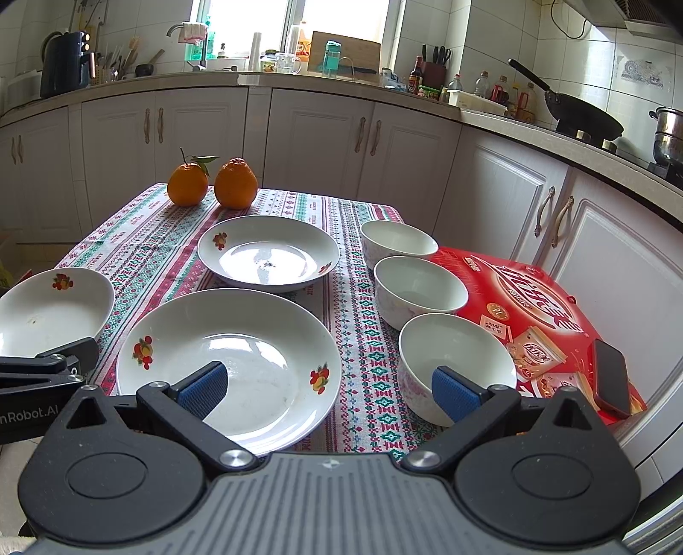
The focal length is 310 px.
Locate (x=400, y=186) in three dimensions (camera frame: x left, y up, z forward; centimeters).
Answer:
(-28.8, 43.9, 123.9)

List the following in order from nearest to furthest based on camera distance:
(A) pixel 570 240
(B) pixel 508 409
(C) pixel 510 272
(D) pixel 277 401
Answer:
(B) pixel 508 409 < (D) pixel 277 401 < (C) pixel 510 272 < (A) pixel 570 240

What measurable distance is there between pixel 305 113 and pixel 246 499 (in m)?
1.215

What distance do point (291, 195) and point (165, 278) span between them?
14.76 inches

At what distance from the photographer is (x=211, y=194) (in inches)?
23.98

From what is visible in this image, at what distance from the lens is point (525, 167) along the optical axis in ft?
2.459

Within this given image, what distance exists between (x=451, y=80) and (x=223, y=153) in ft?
3.667

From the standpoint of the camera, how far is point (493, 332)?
0.392m

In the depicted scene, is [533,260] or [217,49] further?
[217,49]

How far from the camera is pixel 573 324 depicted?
440mm

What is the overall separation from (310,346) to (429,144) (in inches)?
45.27

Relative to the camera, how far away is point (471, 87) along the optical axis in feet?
3.798

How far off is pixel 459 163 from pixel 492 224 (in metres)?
0.360

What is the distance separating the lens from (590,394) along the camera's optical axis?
1.017 feet

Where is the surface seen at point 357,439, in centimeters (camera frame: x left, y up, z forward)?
(-2.1, -11.3, 22.8)

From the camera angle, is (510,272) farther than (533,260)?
No

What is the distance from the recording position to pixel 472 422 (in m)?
0.070

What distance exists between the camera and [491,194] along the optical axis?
93.2 cm

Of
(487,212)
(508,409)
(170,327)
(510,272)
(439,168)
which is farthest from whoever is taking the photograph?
(439,168)

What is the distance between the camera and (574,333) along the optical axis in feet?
1.382

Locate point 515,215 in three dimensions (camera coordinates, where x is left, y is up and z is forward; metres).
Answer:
(-0.547, 0.228, 0.807)

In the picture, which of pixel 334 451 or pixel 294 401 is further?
pixel 294 401

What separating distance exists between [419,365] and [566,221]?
2.167 feet
